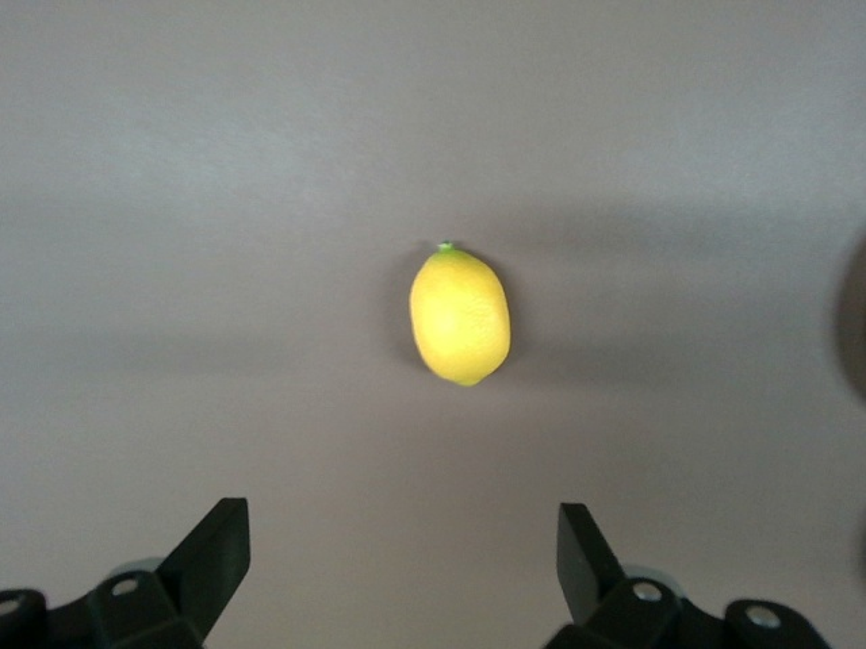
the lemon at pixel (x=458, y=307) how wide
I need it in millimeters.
59 millimeters
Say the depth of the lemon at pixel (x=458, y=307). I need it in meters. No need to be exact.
0.31 meters
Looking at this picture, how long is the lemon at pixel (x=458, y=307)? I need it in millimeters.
92 millimeters
